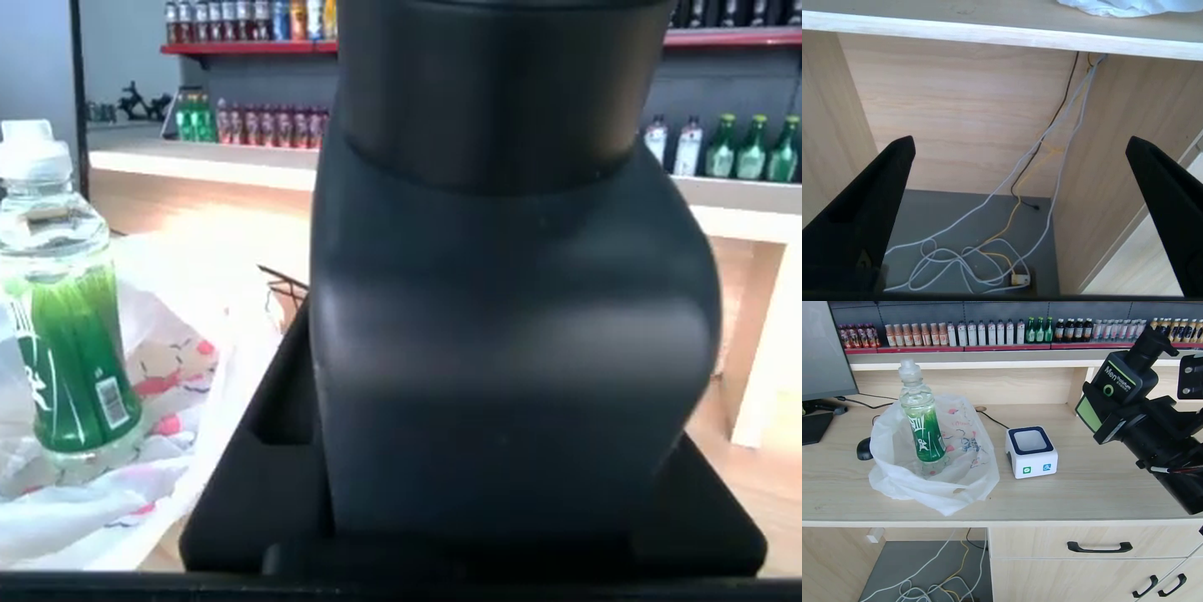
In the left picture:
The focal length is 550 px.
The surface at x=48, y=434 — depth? 0.370 meters
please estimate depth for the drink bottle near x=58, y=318 0.345 meters
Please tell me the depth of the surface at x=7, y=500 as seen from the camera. 0.350 meters
